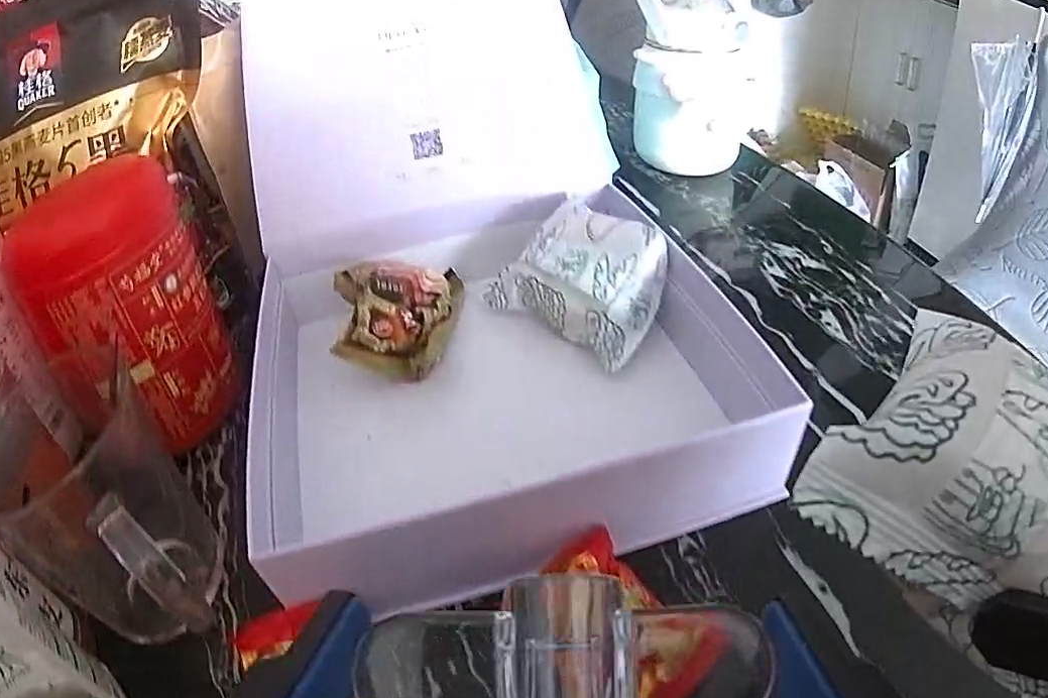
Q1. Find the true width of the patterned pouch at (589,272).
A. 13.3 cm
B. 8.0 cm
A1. B. 8.0 cm

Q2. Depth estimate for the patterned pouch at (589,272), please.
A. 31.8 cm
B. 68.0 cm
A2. A. 31.8 cm

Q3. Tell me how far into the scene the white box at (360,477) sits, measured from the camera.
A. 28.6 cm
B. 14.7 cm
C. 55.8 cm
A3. A. 28.6 cm

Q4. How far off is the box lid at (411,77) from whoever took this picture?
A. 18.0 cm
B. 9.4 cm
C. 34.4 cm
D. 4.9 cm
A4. C. 34.4 cm

